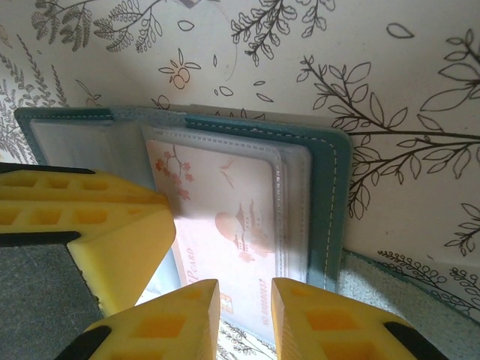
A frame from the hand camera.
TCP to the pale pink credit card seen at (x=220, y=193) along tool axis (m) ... 0.02
